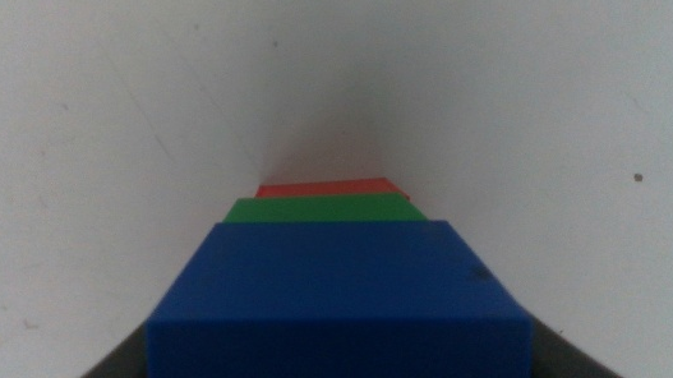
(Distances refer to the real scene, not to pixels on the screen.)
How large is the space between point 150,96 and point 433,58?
0.356 ft

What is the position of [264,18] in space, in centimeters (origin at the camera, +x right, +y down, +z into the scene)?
(-2.7, -6.4, 21.5)

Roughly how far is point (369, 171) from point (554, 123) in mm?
74

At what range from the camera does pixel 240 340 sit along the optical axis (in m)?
0.096

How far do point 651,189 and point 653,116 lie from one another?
0.029m

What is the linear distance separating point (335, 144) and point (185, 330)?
0.139 metres

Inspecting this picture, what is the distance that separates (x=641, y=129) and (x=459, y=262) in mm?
142

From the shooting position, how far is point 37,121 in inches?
8.43

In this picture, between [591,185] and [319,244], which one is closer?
[319,244]

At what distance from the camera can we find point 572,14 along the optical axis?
22.3cm

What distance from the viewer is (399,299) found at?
11.0 centimetres

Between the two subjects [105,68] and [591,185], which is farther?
[591,185]

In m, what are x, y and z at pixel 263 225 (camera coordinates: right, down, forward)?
(-0.022, 0.011, 0.172)

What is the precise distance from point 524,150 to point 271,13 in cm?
11.1

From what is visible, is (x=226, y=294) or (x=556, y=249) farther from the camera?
(x=556, y=249)

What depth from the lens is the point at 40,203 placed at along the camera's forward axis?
0.719 ft

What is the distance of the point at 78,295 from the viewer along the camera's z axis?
0.741 ft

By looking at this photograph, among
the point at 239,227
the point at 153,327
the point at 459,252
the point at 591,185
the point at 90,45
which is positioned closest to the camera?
the point at 153,327

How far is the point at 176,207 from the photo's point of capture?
0.730 feet

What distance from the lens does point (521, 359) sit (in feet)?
0.289

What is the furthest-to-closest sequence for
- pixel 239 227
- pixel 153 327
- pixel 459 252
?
pixel 239 227, pixel 459 252, pixel 153 327

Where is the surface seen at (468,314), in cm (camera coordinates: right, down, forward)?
(2.3, 2.2, 10.2)

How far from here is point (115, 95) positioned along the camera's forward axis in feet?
0.703
